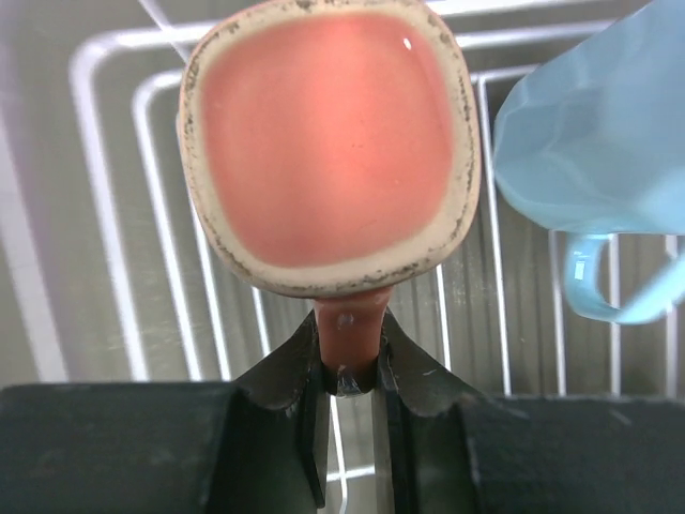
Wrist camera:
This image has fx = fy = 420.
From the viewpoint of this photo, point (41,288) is 21.2 cm away.
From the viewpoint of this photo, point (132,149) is 20.5 cm away.
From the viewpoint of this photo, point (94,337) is 21.8 cm away.
